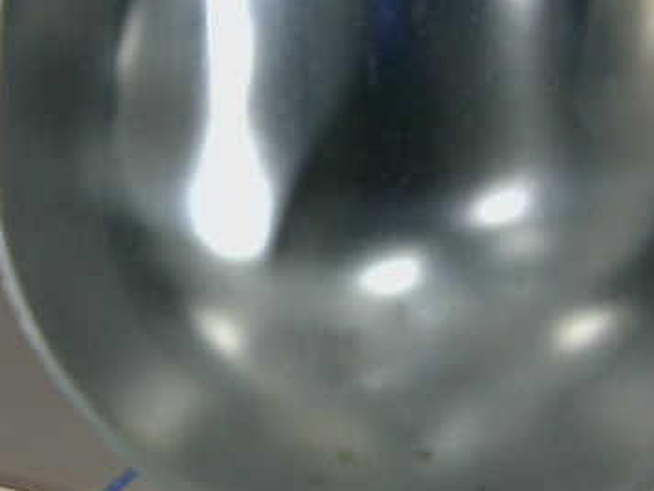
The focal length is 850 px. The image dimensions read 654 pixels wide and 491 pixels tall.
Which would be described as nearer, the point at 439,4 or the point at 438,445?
the point at 438,445

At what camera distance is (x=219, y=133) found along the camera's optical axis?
100 mm

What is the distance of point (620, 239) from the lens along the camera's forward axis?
0.321 ft

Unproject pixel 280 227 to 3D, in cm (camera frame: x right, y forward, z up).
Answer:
(-0.5, 9.7, 0.2)

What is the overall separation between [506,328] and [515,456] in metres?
0.014

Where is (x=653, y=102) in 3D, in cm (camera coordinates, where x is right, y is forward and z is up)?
(4.0, 10.5, 1.8)

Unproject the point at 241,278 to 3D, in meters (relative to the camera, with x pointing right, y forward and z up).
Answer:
(-0.009, 0.094, -0.004)

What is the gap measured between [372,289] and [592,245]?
2.6 cm

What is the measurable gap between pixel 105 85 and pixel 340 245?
0.034 meters

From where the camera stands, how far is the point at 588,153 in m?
0.102

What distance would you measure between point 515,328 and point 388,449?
2.0 centimetres

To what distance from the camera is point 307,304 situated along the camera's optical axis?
0.092 meters

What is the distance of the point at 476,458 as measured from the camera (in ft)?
0.273

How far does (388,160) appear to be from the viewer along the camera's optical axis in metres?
0.101

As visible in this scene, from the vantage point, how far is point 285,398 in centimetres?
8.7

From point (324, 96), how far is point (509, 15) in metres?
0.027

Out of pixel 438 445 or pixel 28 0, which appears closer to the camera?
pixel 438 445

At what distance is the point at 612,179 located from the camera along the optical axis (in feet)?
0.332

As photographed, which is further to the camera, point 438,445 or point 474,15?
point 474,15

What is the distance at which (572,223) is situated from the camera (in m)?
0.099
